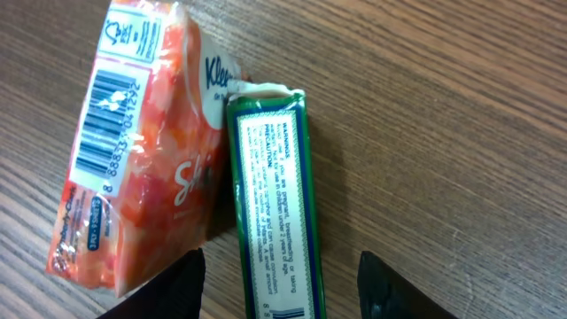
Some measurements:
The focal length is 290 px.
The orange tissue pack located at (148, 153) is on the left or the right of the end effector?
From the hand's current position, the orange tissue pack located at (148, 153) is to the left.
